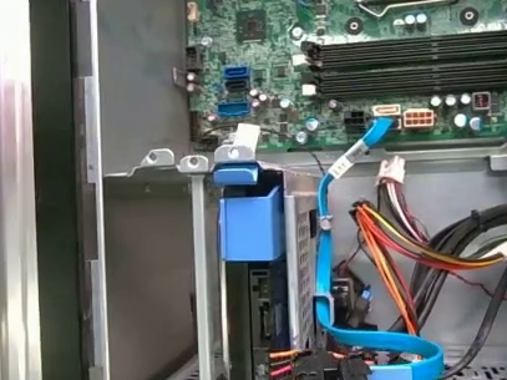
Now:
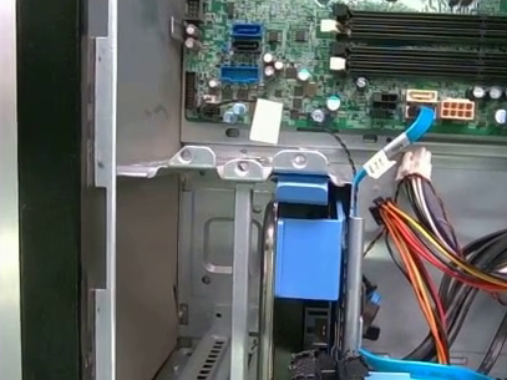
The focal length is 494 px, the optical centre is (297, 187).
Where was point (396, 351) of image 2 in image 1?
hidden
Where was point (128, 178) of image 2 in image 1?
[114, 179]
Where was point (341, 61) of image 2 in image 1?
[312, 87]
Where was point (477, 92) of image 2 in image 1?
[435, 101]
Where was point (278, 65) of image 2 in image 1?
[262, 97]
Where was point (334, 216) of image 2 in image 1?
[267, 194]
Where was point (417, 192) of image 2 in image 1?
[391, 194]
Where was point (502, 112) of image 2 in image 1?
[461, 117]
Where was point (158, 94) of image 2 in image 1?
[164, 129]
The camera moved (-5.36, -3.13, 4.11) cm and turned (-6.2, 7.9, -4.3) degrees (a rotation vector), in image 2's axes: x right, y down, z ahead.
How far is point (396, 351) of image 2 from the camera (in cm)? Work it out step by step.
Match in image 1: hidden, so can't triangulate
Depth by eye ≈ 32.9 cm
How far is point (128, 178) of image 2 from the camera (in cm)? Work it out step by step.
Match in image 1: (114, 179)
Lens distortion: small
Without the rotation = (114, 179) rotated by (6.2, -7.9, 4.3) degrees = (33, 105)
Shift in x = 33 − 128 = -95 px
Pixels from centre = 33 − 297 = -264 px
Depth = (focal length × move right − pixels from centre × move ahead) / shift = (494 × (-5.36) − (-264) × 4.11) / (-95) = (-2647.84 − (-1085.04)) / (-95) = -1562.8 / (-95) = 16.5 cm
